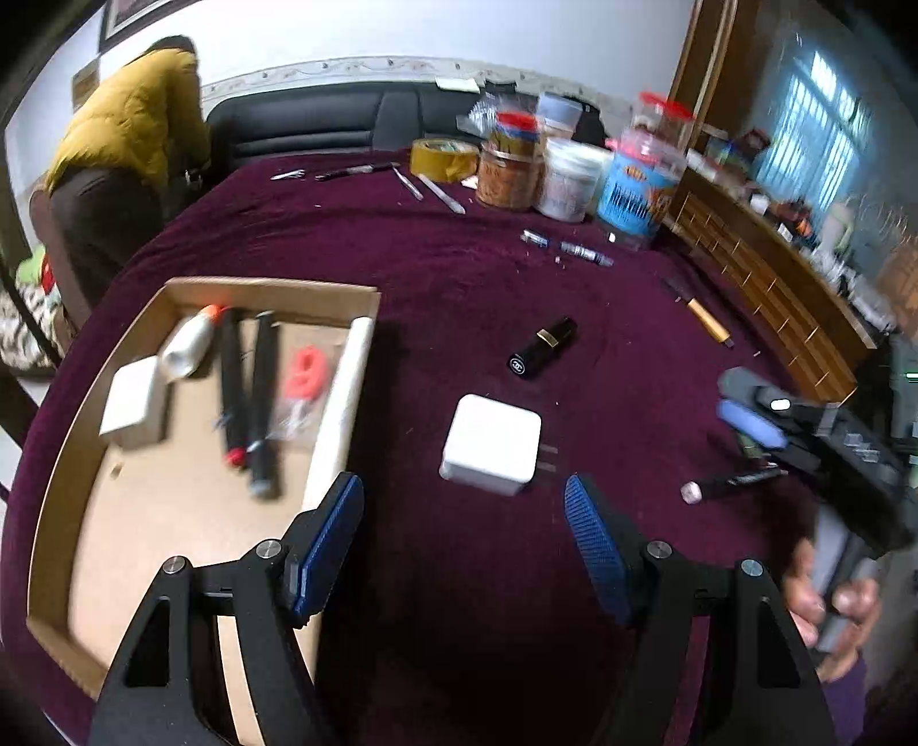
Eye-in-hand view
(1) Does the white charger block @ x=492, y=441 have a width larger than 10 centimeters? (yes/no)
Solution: no
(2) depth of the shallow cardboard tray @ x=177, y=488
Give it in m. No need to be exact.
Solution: The depth is 0.15 meters.
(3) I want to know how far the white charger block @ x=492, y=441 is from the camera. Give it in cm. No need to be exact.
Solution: Somewhere near 18 centimeters.
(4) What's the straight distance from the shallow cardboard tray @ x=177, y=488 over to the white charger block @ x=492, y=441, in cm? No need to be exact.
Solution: ~19 centimeters
